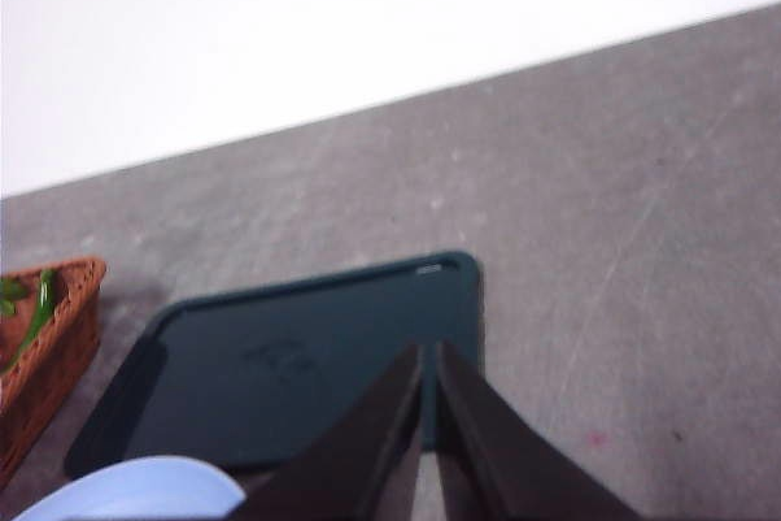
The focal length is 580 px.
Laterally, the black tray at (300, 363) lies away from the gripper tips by 0.084 m to the left.
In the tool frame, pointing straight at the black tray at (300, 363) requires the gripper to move down.
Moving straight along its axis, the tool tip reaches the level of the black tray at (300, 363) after 0.226 m.
